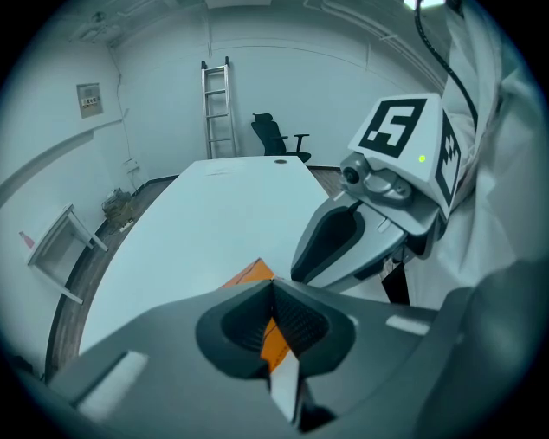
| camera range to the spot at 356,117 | 1.640 m |
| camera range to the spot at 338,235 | 0.128 m |
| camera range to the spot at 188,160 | 1.720 m |
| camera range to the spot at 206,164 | 0.544 m |
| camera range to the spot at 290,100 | 1.439 m |
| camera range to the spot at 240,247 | 0.232 m |
